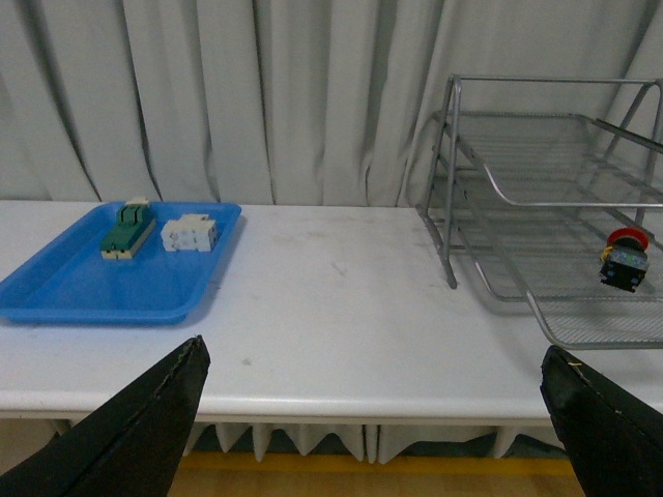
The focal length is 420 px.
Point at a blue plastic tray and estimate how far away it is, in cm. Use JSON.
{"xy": [92, 281], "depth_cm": 58.8}
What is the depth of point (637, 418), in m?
0.074
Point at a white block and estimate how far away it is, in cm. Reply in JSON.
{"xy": [189, 232], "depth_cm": 64.5}
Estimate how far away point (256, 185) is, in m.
0.796
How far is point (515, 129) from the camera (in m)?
0.648
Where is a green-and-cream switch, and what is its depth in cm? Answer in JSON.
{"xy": [128, 228], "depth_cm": 66.2}
